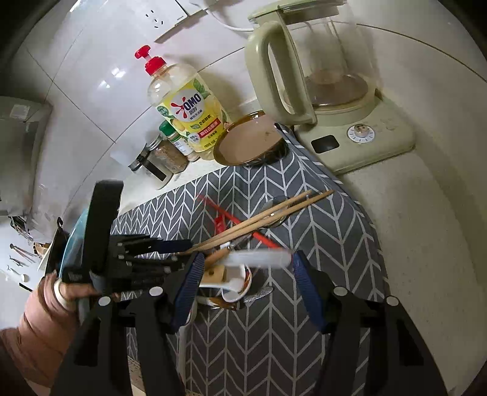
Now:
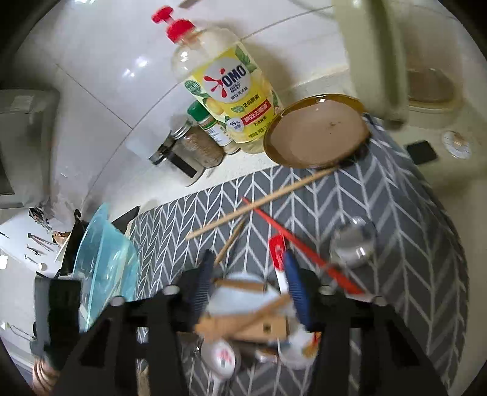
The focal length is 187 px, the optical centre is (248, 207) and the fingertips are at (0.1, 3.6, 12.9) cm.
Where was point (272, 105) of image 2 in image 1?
[222, 122]
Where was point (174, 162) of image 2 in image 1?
[149, 168]
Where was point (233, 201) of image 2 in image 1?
[193, 196]
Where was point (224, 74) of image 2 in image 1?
[185, 101]
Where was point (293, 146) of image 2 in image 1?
[237, 152]
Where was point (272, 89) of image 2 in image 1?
[222, 109]
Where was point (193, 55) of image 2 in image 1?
[164, 86]
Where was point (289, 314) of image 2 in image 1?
[226, 264]
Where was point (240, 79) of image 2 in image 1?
[196, 104]
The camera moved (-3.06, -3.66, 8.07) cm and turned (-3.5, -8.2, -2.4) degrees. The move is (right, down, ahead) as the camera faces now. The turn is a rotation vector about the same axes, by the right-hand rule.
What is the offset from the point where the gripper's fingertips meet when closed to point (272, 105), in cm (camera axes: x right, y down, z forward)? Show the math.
Same point in image 1: (222, 122)
Lens distortion: too large to triangulate
Depth: about 23.3 cm
Right of the camera: about 3.4 cm
Down from the camera: about -14.2 cm
Offset = (right, down, depth) - fingertips = (3.4, -14.2, 23.3) - (0.1, 3.6, 12.9) = (3.3, -17.8, 10.4) cm
Between the fingers? no
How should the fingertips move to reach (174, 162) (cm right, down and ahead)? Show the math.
Same point in image 1: (149, 168)
Lens distortion: too large to triangulate
Depth: about 29.0 cm
Right of the camera: about -12.4 cm
Down from the camera: about -7.5 cm
Offset = (right, down, depth) - fingertips = (-12.4, -7.5, 29.0) - (0.1, 3.6, 12.9) = (-12.5, -11.1, 16.1) cm
Between the fingers? no
